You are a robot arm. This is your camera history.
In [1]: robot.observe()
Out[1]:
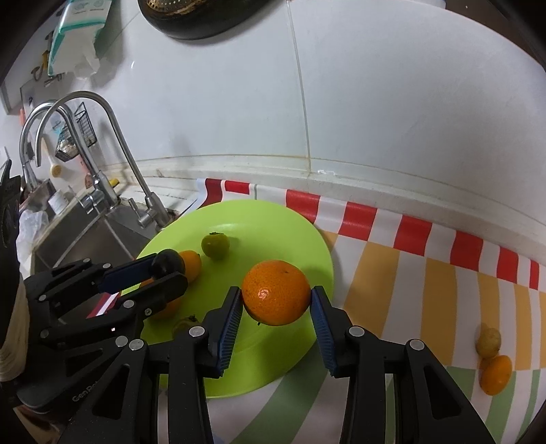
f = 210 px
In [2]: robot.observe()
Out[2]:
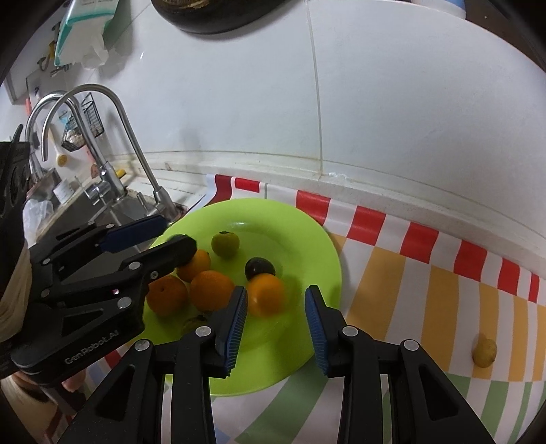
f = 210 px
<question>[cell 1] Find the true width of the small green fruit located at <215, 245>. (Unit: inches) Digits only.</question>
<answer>1.2</answer>
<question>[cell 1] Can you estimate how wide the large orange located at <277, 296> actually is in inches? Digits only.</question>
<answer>1.5</answer>
